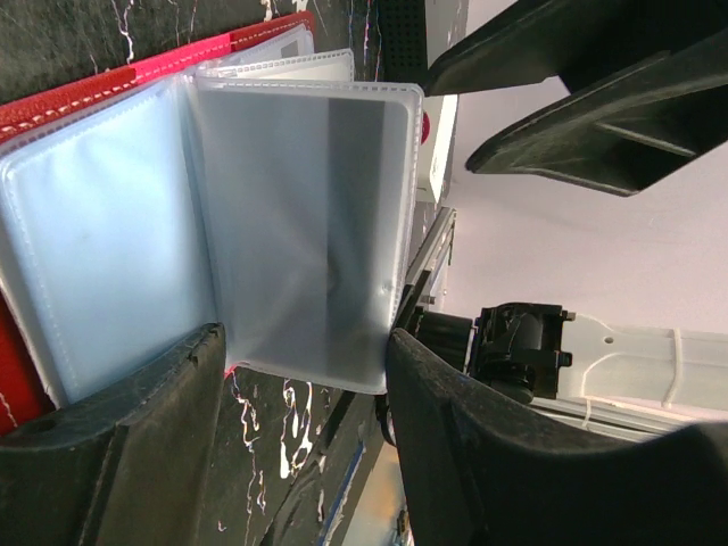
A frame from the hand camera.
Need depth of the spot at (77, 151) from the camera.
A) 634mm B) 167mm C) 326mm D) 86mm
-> D
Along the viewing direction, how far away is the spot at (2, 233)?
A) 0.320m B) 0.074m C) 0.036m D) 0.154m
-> B
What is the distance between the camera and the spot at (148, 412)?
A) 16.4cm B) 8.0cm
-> B
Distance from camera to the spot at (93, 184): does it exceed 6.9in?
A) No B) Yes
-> A
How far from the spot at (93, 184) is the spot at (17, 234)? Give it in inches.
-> 0.8in.
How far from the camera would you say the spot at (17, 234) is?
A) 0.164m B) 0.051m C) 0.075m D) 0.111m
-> C
